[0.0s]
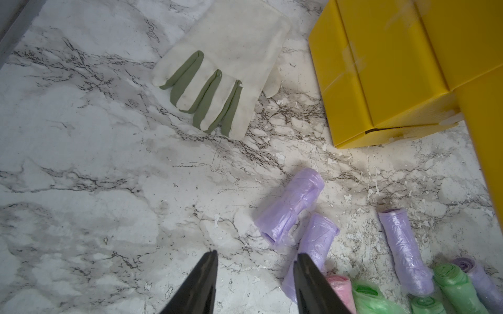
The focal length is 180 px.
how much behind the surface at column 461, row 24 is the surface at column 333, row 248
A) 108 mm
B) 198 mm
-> A
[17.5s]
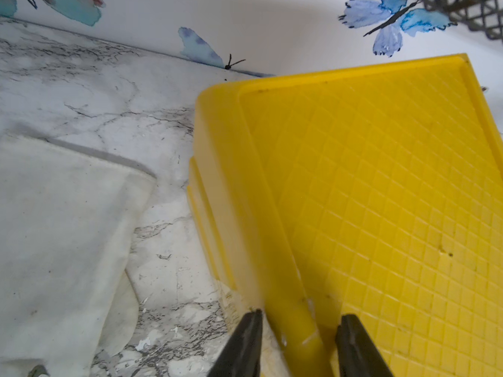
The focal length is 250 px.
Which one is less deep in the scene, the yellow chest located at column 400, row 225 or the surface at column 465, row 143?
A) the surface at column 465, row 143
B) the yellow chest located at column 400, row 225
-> B
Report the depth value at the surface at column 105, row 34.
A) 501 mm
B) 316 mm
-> B
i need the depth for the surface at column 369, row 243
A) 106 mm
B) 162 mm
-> A
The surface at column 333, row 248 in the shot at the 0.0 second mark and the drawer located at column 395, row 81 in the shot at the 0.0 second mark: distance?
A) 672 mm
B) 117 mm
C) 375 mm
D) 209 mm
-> D
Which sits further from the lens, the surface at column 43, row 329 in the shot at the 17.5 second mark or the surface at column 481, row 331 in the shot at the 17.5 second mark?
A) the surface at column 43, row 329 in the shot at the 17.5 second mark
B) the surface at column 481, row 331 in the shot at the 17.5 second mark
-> A
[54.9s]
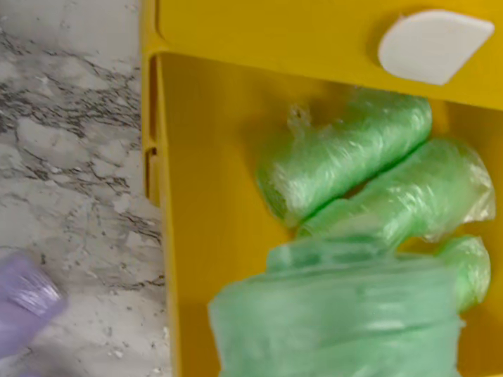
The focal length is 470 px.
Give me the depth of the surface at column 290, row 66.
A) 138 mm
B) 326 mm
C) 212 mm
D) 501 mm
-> C
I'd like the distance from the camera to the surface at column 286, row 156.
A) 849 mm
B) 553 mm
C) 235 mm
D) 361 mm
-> C
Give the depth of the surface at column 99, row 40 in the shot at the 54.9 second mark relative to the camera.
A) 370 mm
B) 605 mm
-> A
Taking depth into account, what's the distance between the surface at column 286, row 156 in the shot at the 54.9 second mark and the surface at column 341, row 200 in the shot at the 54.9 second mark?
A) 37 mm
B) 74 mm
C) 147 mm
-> A
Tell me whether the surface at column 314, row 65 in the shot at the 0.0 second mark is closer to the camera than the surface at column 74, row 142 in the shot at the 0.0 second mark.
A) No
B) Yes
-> A
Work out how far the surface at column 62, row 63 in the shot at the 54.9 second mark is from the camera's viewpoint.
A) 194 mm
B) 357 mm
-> B
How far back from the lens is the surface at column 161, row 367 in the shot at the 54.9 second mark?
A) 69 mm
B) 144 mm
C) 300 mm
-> C
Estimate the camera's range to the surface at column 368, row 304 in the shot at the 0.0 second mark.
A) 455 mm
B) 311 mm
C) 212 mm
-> C
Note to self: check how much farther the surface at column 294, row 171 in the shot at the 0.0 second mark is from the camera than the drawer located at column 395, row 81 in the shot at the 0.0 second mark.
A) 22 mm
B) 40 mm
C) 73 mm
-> C
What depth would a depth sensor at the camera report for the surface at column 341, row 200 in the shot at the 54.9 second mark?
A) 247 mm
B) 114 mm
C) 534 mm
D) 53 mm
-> A
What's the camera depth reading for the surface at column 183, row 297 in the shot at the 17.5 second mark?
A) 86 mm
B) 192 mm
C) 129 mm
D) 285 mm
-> D
